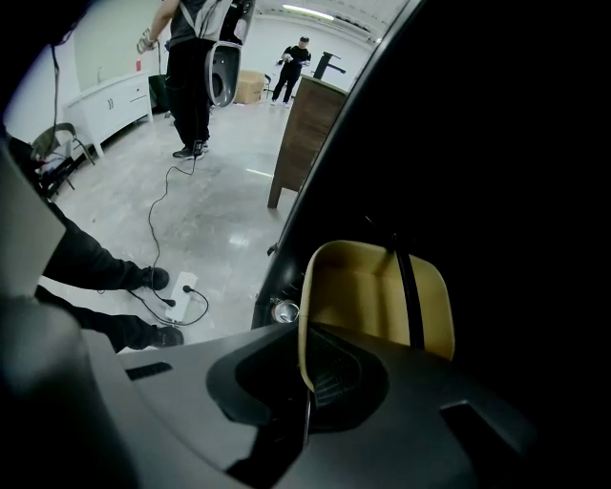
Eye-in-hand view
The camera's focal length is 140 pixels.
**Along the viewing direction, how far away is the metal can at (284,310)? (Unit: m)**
0.345

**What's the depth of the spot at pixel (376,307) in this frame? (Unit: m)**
0.135

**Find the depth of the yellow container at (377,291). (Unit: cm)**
13.9

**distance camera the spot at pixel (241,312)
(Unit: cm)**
63.5

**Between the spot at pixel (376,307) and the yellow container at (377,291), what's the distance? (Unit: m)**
0.016

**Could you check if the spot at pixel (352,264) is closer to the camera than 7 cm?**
no

